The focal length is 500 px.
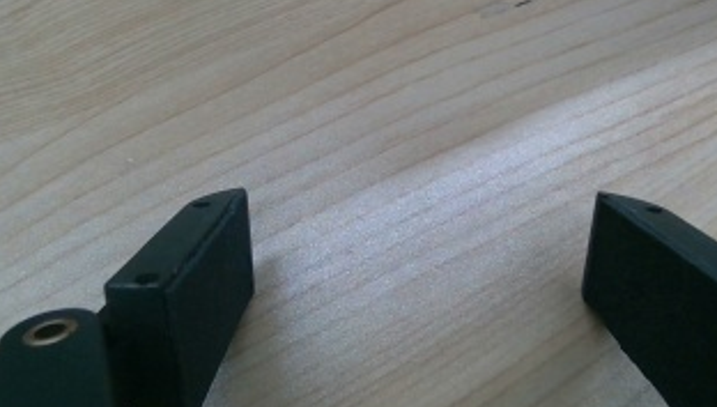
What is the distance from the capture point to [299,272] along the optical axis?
10.8cm

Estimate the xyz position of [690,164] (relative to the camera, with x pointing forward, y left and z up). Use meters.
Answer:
(0.118, -0.081, 0.009)

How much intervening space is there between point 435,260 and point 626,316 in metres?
0.040

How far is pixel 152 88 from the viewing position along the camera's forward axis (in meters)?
0.133

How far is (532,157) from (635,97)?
3.6 cm

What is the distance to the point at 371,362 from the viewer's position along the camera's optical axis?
99 mm

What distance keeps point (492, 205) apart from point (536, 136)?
23 millimetres

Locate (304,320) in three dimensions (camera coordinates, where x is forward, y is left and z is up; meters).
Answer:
(0.103, 0.011, -0.024)

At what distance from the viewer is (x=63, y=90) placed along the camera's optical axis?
133mm

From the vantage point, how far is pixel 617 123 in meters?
0.125

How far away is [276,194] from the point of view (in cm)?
11.7

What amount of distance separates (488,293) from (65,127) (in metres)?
0.111

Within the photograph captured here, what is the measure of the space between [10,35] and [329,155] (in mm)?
101

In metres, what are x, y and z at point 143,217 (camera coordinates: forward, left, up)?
(0.115, 0.049, -0.003)

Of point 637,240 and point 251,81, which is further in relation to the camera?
point 251,81

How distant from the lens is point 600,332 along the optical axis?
100mm

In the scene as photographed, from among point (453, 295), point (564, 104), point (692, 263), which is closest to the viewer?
point (692, 263)

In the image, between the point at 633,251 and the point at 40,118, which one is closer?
the point at 633,251

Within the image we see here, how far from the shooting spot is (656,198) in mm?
114

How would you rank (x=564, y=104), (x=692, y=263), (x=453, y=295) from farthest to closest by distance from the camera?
(x=564, y=104)
(x=453, y=295)
(x=692, y=263)

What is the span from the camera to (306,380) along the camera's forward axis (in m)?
0.098

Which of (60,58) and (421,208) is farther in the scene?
(60,58)

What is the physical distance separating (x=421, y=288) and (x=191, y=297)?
5.2 centimetres
